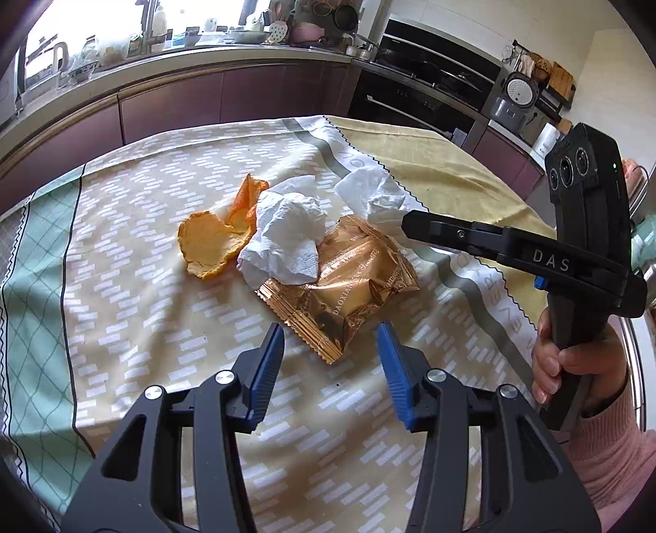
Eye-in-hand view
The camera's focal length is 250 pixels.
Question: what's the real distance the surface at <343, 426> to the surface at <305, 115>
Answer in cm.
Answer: 137.1 cm

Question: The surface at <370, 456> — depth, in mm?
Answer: Depth: 103 mm.

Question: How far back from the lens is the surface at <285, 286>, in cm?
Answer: Roughly 14.1 cm from the viewpoint.

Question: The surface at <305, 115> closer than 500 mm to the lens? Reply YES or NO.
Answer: NO

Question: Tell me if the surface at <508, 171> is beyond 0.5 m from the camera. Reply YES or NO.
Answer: YES

